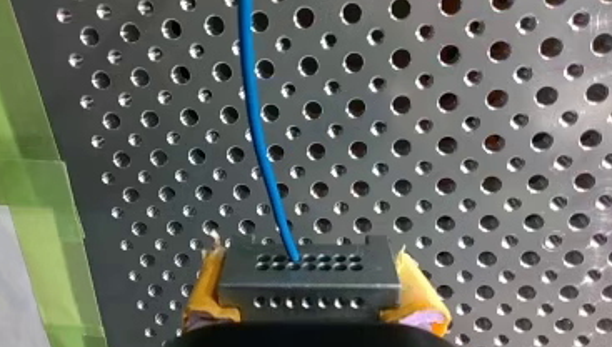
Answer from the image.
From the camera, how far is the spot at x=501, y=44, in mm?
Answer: The distance from the camera to the spot at x=501, y=44 is 217 millimeters.
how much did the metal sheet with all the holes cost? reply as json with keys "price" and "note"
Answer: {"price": null, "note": "can't tell the price from the photo"}
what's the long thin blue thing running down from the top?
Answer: it looks like a blue cable or wire.
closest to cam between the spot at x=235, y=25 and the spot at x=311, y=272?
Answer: Comparing the spot at x=235, y=25 and the spot at x=311, y=272, the smaller distance from the camera belongs to the spot at x=311, y=272.
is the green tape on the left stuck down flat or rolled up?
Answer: it's stuck down flat in strips.
